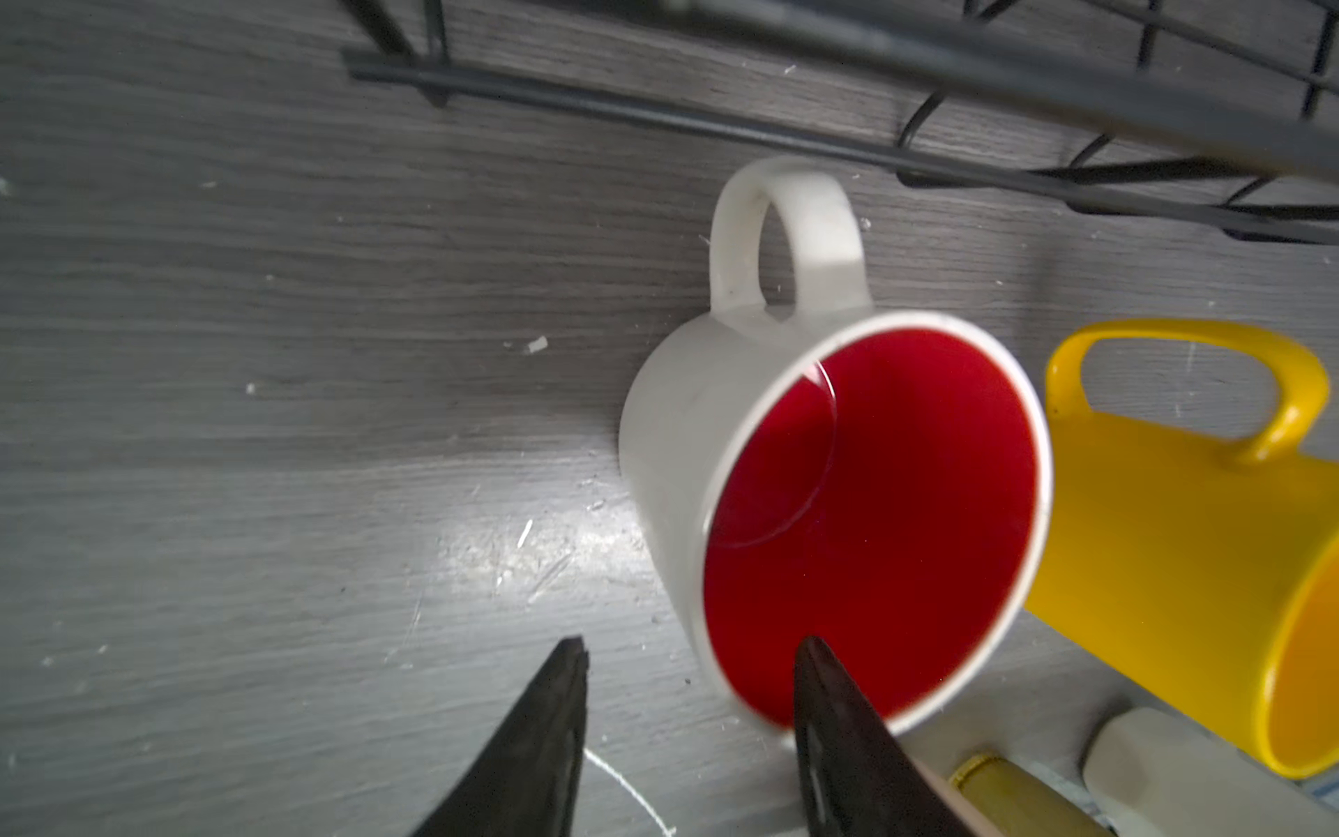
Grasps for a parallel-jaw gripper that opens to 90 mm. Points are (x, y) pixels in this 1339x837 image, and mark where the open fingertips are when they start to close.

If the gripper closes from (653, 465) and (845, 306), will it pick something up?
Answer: No

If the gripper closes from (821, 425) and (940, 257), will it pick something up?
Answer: Yes

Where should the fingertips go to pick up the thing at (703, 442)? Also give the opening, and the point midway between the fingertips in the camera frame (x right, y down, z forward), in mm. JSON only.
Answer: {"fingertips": [[587, 504], [900, 276]], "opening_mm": 90, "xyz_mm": [15, -4, 108]}

